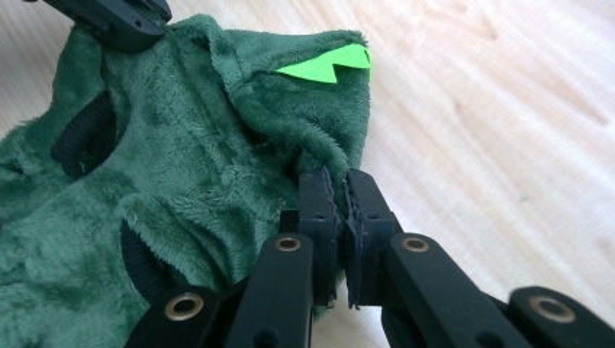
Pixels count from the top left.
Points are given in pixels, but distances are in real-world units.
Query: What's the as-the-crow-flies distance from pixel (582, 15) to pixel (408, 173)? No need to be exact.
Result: 15cm.
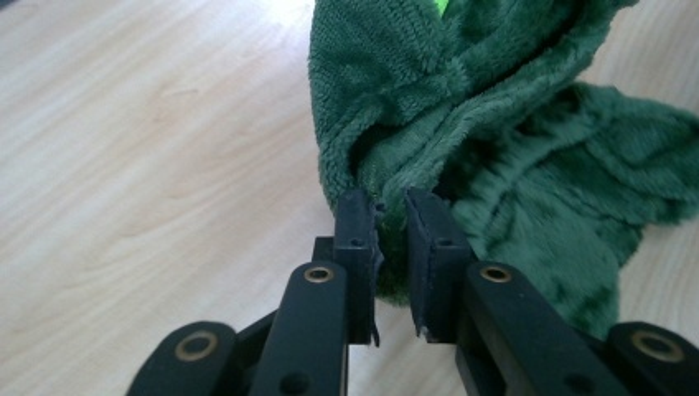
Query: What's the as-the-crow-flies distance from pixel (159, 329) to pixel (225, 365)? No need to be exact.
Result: 14cm.
